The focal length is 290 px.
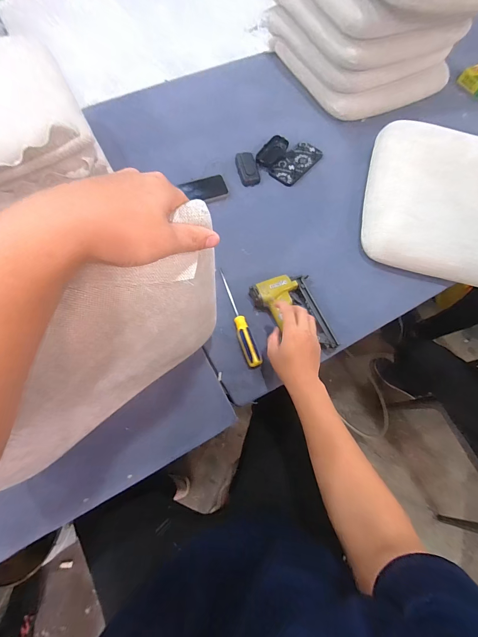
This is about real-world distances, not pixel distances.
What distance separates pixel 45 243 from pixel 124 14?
7.056ft

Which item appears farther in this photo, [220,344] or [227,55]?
[227,55]

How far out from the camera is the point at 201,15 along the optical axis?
61.01 inches

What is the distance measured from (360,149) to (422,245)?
0.387m

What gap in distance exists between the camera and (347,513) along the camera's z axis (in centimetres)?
39.0

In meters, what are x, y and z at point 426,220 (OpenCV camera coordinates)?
(0.455, -0.240, 0.704)

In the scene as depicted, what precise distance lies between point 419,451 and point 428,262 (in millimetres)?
1136

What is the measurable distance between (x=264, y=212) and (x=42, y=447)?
68.4 centimetres

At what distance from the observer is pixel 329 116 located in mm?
920

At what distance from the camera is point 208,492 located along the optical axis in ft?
4.148

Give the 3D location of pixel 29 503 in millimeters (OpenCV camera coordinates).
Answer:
(-386, 341, 532)

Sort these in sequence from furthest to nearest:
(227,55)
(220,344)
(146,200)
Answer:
(227,55) → (220,344) → (146,200)

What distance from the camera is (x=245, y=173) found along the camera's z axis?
81.1cm

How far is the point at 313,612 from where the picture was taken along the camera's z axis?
0.252m

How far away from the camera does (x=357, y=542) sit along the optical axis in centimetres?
36.9

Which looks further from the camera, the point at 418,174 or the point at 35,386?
the point at 418,174

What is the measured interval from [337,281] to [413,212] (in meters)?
0.260

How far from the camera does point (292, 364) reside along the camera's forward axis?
513mm

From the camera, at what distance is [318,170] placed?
82.3cm

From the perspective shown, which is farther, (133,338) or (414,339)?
(414,339)

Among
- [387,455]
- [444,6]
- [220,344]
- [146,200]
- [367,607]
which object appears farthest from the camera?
[387,455]

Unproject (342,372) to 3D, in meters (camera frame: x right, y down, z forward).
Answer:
(0.519, 0.273, 1.456)

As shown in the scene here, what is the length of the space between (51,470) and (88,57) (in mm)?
1692
